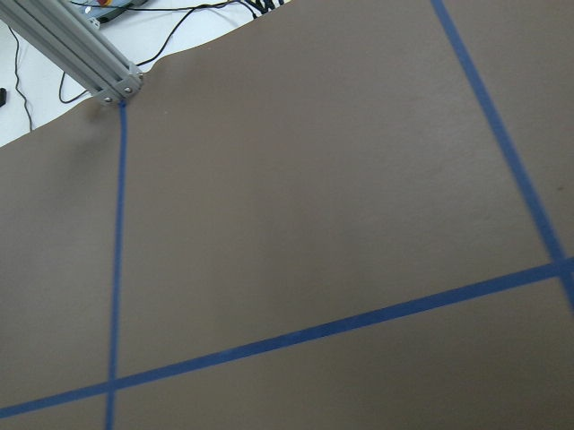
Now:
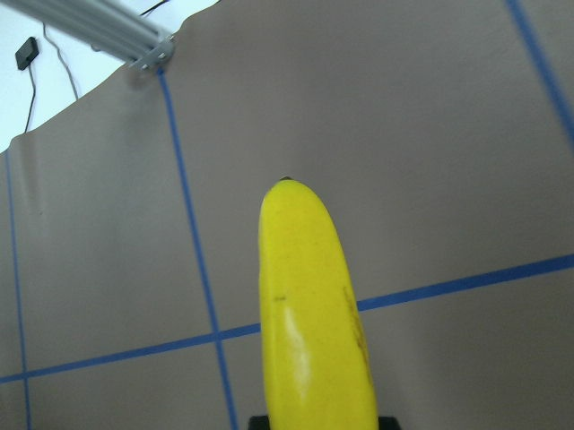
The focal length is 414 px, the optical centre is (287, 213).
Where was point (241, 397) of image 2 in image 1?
out of view
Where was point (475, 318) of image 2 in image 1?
[380, 360]
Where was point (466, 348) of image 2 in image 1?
[370, 396]
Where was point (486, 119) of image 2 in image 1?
[392, 165]
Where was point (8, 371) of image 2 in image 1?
out of view
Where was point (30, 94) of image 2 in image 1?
out of view
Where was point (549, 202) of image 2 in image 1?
[448, 239]
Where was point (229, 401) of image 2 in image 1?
out of view
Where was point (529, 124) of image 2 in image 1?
[429, 169]
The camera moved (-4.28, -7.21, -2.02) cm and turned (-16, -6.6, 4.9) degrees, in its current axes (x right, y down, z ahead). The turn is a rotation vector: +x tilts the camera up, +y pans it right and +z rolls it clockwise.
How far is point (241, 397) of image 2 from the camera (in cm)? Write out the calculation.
Same point in image 1: out of view, so can't triangulate
Depth by eye ≈ 44.6 cm
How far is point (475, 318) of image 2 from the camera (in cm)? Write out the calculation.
Same point in image 1: (380, 360)
Lens distortion: small
Corrected for the turn = (380, 360) rotated by (16, 6.6, -4.9) degrees = (433, 231)
Parallax in y = 231 − 318 = -87 px
Pixels from centre = 231 − 213 = 18 px
Depth = (focal length × move down − pixels from centre × move ahead) ÷ parallax = (414 × (-7.21) − 18 × (-2.02)) ÷ (-87) = (-2984.94 − (-36.36)) ÷ (-87) = -2948.58 ÷ (-87) = 33.9 cm
